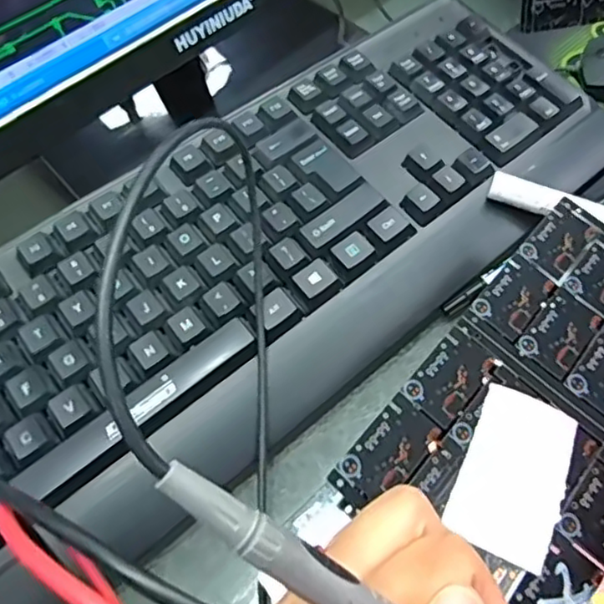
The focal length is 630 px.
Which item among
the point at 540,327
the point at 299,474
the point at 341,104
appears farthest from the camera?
the point at 341,104

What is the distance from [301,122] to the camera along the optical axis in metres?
0.35

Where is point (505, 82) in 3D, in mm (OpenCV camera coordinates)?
(123, -133, 355)

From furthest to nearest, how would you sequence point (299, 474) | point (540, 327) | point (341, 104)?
point (341, 104), point (299, 474), point (540, 327)

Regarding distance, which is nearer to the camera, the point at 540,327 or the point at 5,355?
the point at 540,327

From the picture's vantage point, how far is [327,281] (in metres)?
0.31

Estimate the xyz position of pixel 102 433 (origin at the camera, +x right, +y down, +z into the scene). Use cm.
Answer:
(-8.1, 5.2, 28.5)

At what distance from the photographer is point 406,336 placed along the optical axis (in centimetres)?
31.5

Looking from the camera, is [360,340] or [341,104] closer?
[360,340]

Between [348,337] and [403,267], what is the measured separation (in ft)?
0.15

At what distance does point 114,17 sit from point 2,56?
5.6 centimetres

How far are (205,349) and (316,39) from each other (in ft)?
1.15

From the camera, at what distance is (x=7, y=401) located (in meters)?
0.30

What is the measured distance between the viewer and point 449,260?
1.059ft

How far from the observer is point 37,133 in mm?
384

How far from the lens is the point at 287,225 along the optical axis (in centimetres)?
32.1

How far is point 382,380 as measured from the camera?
1.023ft

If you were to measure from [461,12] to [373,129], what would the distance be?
12.1 cm

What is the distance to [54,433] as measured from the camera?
0.29 m

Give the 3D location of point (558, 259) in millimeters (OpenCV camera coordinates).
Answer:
(115, -19, 271)

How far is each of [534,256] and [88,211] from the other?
0.724 ft

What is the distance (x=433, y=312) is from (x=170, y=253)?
0.14 meters
